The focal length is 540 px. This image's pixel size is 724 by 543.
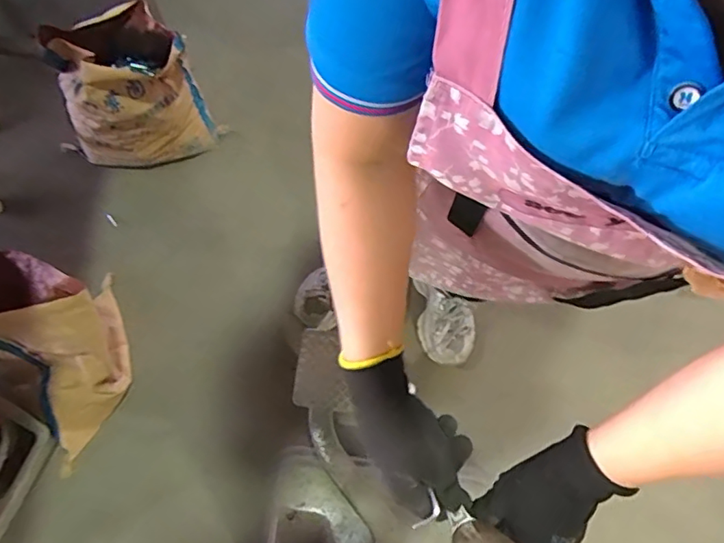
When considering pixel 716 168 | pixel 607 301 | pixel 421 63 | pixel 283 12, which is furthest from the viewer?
pixel 283 12

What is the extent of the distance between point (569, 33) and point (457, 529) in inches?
15.10

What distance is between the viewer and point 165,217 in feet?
4.71

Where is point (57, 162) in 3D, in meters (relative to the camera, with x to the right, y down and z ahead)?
(-0.862, -0.308, 1.464)

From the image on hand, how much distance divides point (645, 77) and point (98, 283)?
4.386 feet

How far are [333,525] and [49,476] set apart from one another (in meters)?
0.68

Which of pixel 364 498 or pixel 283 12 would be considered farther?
pixel 283 12

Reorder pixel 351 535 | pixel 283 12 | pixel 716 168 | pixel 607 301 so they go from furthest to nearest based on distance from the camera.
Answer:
pixel 283 12
pixel 351 535
pixel 607 301
pixel 716 168

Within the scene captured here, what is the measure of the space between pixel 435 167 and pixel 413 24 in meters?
0.08

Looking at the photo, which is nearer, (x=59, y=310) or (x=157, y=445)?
(x=59, y=310)

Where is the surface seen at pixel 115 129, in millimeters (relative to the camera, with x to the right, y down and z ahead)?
(-560, -323, 1178)

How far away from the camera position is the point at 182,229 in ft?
4.78

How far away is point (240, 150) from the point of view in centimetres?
157.2

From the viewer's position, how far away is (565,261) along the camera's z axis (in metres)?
0.51

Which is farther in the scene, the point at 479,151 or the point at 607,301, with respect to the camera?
the point at 607,301

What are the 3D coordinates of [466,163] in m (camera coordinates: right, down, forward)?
(0.059, -0.062, 0.313)

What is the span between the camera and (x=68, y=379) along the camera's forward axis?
115.7cm

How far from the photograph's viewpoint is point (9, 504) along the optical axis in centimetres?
109.2

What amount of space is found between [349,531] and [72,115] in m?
1.06

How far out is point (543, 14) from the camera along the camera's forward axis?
0.21 metres

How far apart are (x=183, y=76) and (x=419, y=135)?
101.3cm

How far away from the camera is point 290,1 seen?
6.487 ft

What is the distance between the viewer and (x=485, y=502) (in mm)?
476
